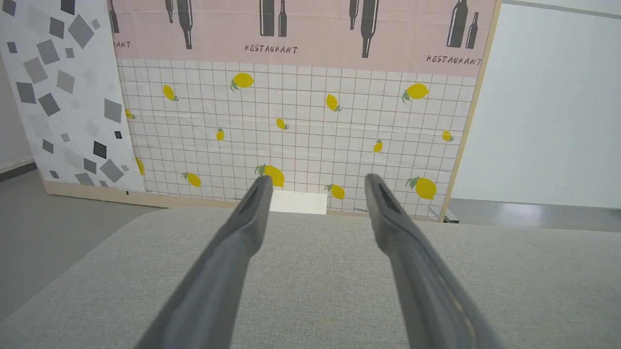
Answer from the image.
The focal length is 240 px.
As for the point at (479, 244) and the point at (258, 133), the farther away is the point at (258, 133).
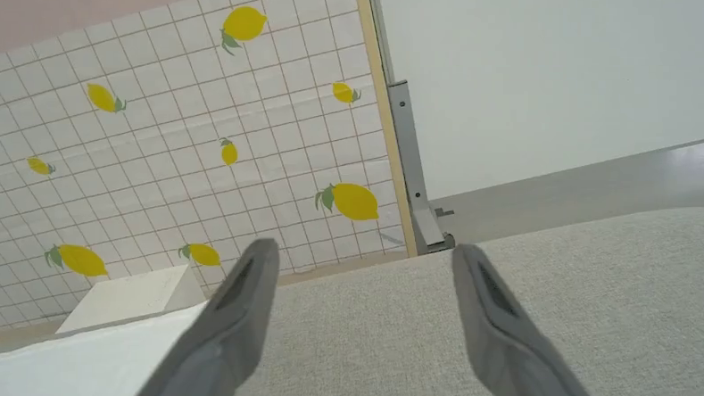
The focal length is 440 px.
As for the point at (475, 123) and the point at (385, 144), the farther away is the point at (475, 123).
